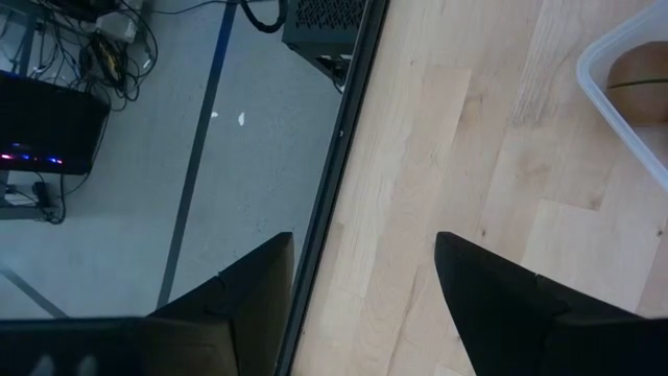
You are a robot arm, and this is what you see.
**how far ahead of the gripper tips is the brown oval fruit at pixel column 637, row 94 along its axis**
17.7 centimetres along the approach axis.

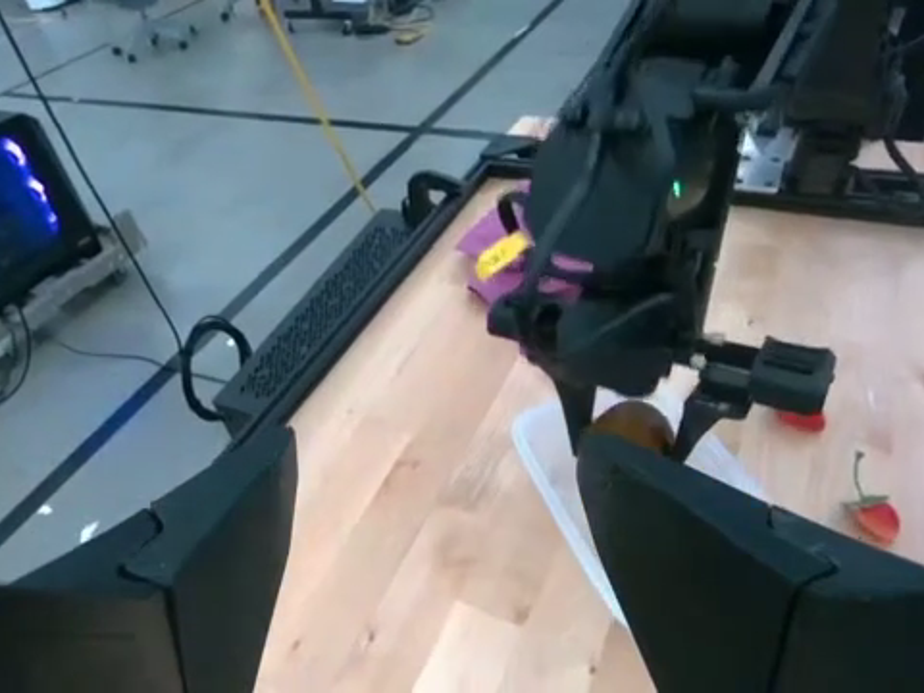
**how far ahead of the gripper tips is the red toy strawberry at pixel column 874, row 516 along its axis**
24.0 centimetres along the approach axis.

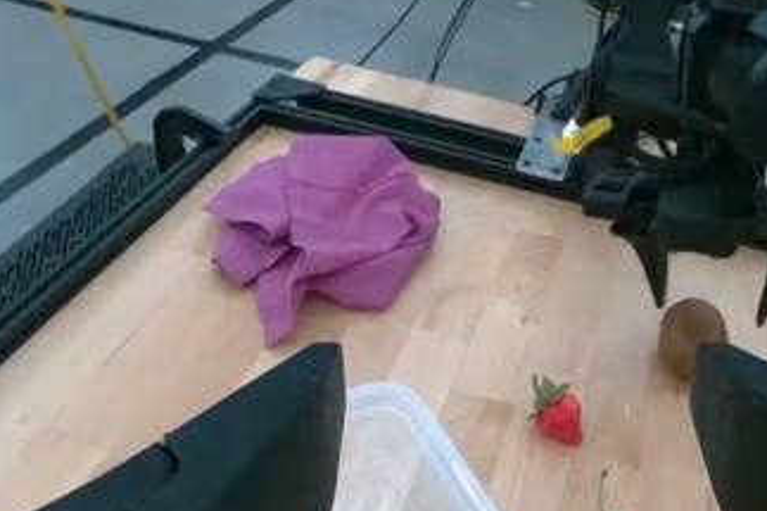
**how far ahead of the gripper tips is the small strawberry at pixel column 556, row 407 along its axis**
36.5 centimetres along the approach axis.

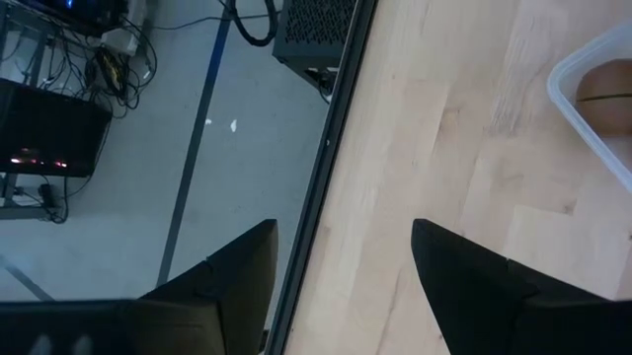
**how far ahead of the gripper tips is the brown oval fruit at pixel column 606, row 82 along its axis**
18.0 centimetres along the approach axis.

